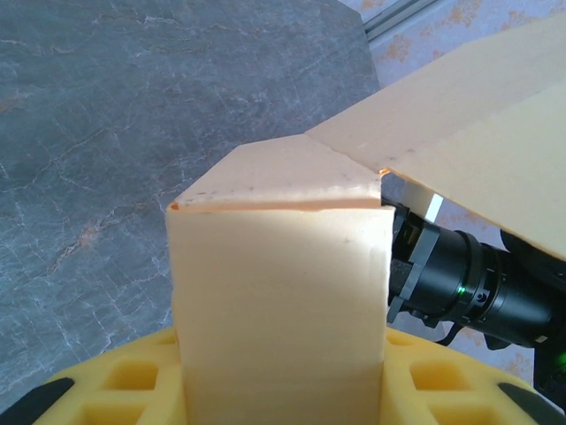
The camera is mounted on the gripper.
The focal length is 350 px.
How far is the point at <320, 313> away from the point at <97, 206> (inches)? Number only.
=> 9.5
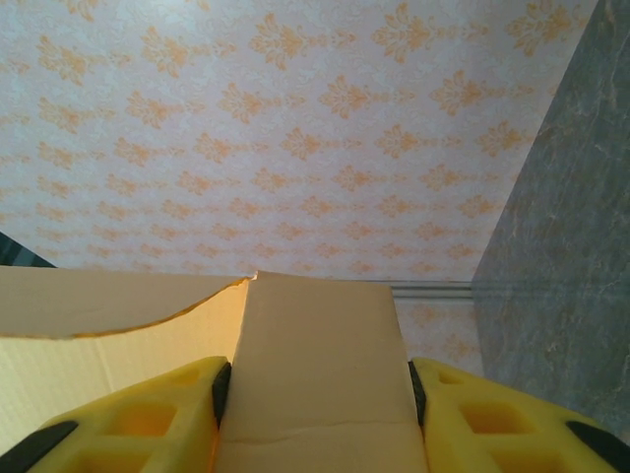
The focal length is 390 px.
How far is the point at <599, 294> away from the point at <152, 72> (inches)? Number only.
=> 19.5
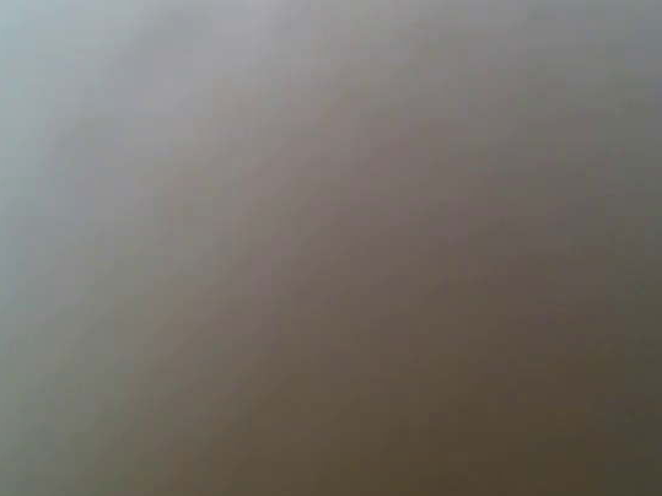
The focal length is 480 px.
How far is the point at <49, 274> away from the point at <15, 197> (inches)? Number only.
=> 1.3
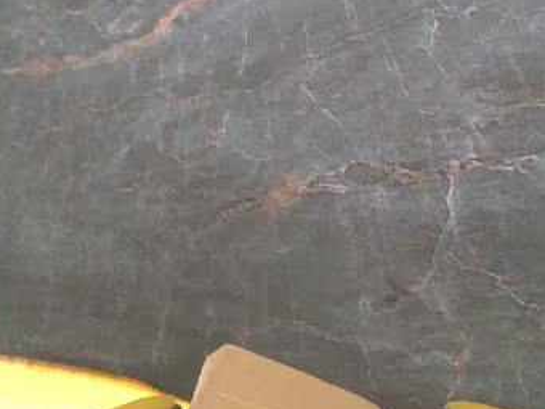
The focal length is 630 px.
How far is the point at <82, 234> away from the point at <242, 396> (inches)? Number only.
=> 6.8
